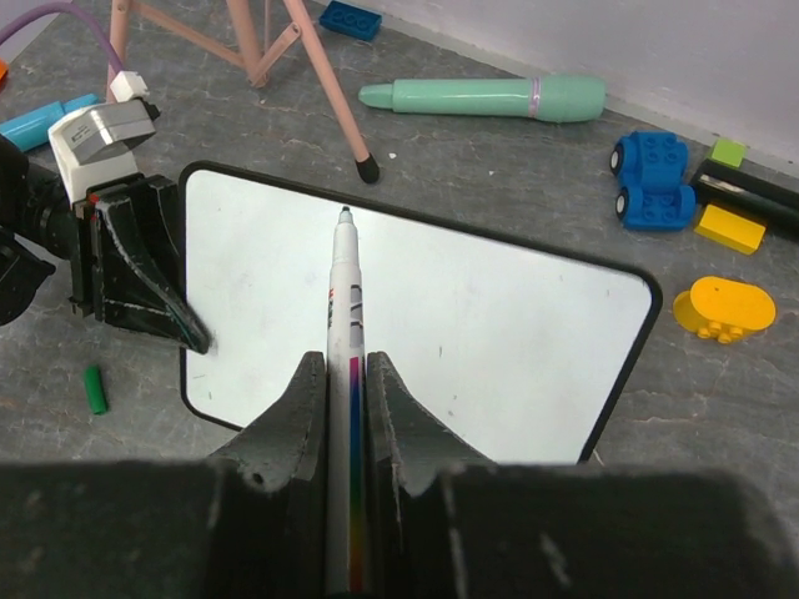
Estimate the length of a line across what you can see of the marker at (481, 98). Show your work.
True span ~ 23.3 cm
Edges: (360, 98), (604, 98)
Span in pixels = 604 - 360 = 244 px
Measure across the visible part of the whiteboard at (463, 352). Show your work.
True span ~ 29.3 cm
Edges: (184, 285), (620, 390)
Span in pixels = sqrt((620 - 184)**2 + (390 - 285)**2) = 448 px
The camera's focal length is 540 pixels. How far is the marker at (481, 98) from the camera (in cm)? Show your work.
Distance = focal length * true span / span in pixels = 540 * 23.3 / 244 = 51.6 cm
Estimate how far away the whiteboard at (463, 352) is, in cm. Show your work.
Distance = focal length * true span / span in pixels = 540 * 29.3 / 448 = 35.3 cm
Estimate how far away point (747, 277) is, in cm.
46.3
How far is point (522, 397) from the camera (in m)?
0.34
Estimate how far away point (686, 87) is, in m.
0.50
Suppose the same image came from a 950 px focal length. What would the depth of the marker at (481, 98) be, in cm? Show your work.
Distance = focal length * true span / span in pixels = 950 * 23.3 / 244 = 90.7 cm
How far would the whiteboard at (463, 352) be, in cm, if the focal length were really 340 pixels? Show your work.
Distance = focal length * true span / span in pixels = 340 * 29.3 / 448 = 22.2 cm
